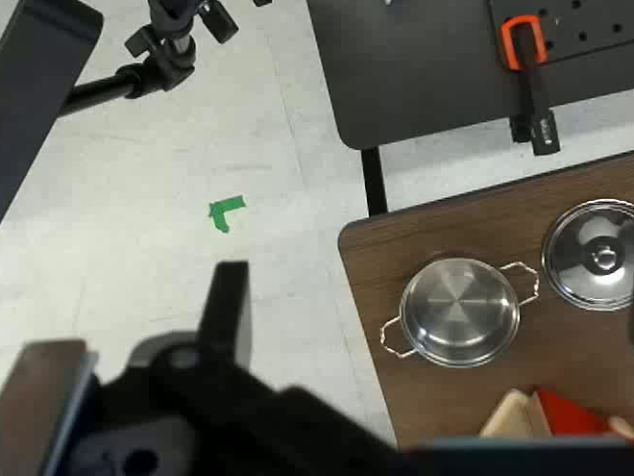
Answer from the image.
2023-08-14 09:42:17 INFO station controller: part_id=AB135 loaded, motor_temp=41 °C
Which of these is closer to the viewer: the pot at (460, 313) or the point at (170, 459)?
point at (170, 459)
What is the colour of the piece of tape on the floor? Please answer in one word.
Green
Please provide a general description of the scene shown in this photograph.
The photograph looks down on a pale floor beside a wood-topped table that holds metal cookware and a partly visible red and wooden object. A second, dark surface stands further away, with a black and orange object at its edge. Dark mechanical parts are visible along the left and bottom of the view.
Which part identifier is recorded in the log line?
AB135
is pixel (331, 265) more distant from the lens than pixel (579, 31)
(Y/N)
Y
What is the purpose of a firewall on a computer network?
To block unauthorised network traffic
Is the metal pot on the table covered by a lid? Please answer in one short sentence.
No, the pot is uncovered.
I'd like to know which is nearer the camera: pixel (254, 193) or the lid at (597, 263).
lid at (597, 263)
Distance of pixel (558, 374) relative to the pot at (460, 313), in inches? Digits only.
4.1
